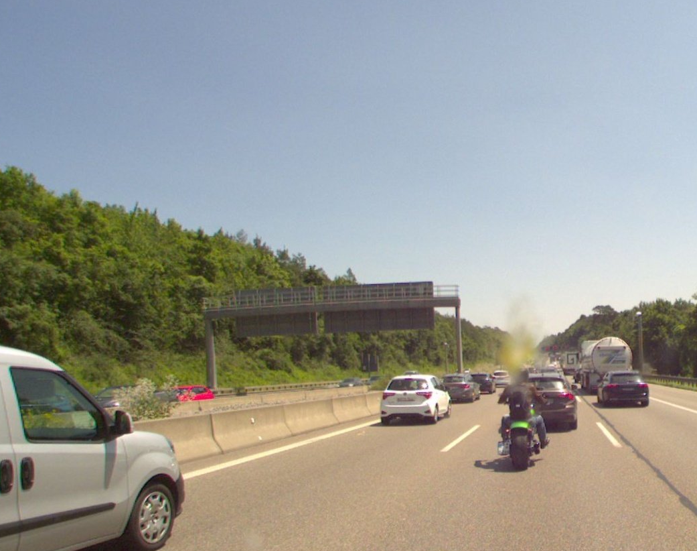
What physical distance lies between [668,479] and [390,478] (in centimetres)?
402

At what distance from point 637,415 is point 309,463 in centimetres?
1236

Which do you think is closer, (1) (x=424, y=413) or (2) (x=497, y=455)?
(2) (x=497, y=455)

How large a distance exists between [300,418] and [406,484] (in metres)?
9.52

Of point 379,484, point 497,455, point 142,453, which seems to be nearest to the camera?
point 142,453

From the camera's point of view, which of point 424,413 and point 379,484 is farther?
point 424,413

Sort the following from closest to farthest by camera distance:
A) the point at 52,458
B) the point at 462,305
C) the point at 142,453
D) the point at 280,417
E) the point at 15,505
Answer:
the point at 15,505 → the point at 52,458 → the point at 142,453 → the point at 280,417 → the point at 462,305

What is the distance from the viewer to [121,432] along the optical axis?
19.6 feet

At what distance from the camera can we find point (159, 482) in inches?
261

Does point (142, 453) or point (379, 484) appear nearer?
point (142, 453)

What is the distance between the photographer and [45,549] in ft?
17.1

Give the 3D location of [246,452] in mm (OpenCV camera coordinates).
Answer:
(-1948, 3616, 14266)

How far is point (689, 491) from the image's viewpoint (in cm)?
703

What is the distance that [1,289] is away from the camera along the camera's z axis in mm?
49852

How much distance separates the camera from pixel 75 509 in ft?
17.6

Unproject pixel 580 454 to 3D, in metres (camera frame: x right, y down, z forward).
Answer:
(4.17, 3.19, 11.01)

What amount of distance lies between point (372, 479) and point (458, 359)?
149 feet

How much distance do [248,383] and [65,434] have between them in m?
68.0

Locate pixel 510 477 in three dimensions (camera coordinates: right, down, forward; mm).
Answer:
(2272, 2841, 8873)

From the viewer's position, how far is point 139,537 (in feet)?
20.1

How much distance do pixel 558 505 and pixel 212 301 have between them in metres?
70.2

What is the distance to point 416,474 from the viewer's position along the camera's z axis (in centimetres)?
971

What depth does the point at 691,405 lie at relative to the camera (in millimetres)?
23279
